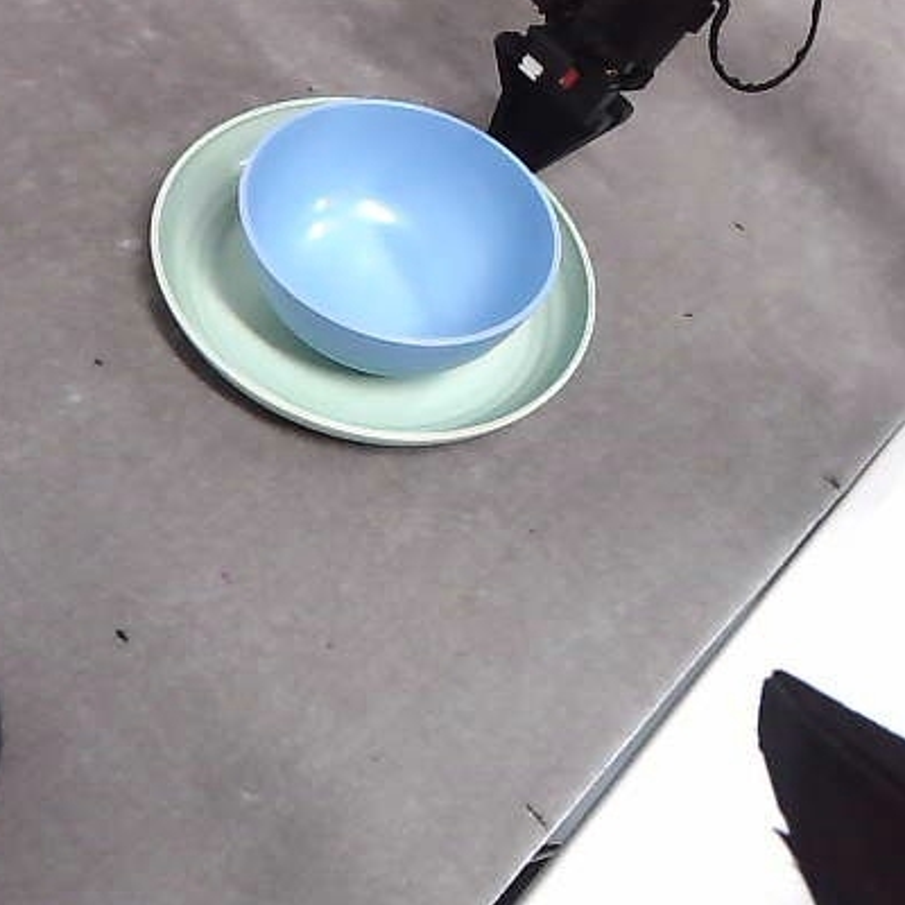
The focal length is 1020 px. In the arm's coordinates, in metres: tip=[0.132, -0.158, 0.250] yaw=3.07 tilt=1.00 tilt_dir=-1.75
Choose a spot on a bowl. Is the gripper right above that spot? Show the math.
Bowl: at (394, 231)
Going straight down, the gripper lands: below the image
Error right in the image ≈ 0.042 m
Error up in the image ≈ 0.335 m
Image right, in the arm's axes = (cos(yaw), sin(yaw)) = (cos(3.07), sin(3.07)) = (-0.997, 0.072)
Image up, in the arm's axes = (-sin(yaw), cos(yaw)) = (-0.072, -0.997)
Move = error right × image right + error up × image up = 0.042 × (-0.997, 0.072) + 0.335 × (-0.072, -0.997) = (-0.066, -0.331) m
New position = tip + move = (0.132, -0.158) + (-0.066, -0.331) = (0.066, -0.489) m
Distance to move = √((-0.066)² + (-0.331)²) = 0.338 m
Lined up (within 0.02 m)? 0.338 ≥ 0.02, so no
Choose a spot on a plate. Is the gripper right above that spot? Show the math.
Plate: at (324, 378)
Going straight down, the gripper lands: below the image
Error right in the image ≈ 0.011 m
Error up in the image ≈ 0.241 m
Image right, in the arm's axes = (cos(yaw), sin(yaw)) = (cos(3.07), sin(3.07)) = (-0.997, 0.072)
Image up, in the arm's axes = (-sin(yaw), cos(yaw)) = (-0.072, -0.997)
Move = error right × image right + error up × image up = 0.011 × (-0.997, 0.072) + 0.241 × (-0.072, -0.997) = (-0.028, -0.239) m
New position = tip + move = (0.132, -0.158) + (-0.028, -0.239) = (0.104, -0.397) m
Distance to move = √((-0.028)² + (-0.239)²) = 0.241 m
Lined up (within 0.02 m)? 0.241 ≥ 0.02, so no
